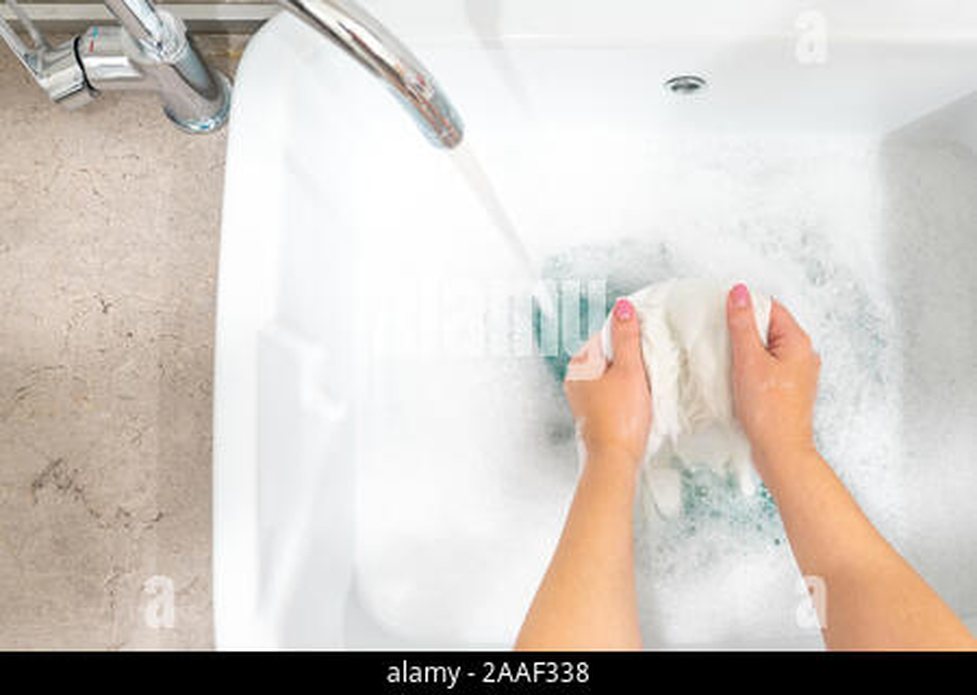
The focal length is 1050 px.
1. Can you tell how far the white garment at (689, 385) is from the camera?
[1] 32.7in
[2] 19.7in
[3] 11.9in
1
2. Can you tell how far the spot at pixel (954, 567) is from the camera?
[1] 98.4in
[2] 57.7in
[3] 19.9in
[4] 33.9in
4
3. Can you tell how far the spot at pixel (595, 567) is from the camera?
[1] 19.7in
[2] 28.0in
2
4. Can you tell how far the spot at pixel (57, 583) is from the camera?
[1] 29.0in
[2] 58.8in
1
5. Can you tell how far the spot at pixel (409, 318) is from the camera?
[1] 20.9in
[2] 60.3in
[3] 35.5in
3
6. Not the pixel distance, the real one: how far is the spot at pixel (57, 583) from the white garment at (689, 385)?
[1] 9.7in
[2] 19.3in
2
